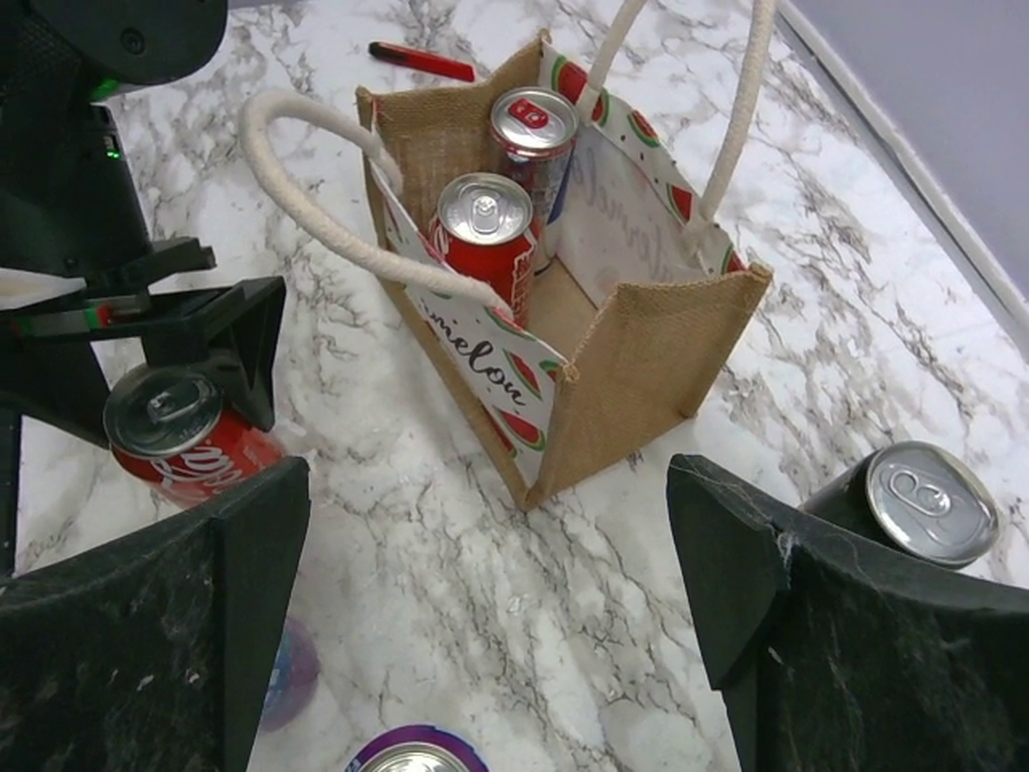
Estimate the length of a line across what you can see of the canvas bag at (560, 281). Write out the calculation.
True span ≈ 25.0 cm
Opposite edges: (505, 63), (607, 465)
Span in pixels = √((607 − 505)² + (465 − 63)²) = 415 px
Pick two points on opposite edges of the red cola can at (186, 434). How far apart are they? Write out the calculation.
True span ≈ 5.1 cm
Opposite edges: (144, 480), (220, 398)
Span in pixels = √((220 − 144)² + (480 − 398)²) = 112 px
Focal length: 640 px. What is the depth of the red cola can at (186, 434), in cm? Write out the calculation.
Distance = focal length × true span / span in pixels = 640 × 5.1 / 112 = 29.1 cm
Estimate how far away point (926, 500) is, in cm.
26.2
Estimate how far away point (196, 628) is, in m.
0.09
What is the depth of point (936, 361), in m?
0.47
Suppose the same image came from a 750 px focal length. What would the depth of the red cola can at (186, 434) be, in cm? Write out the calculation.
Distance = focal length × true span / span in pixels = 750 × 5.1 / 112 = 34.2 cm
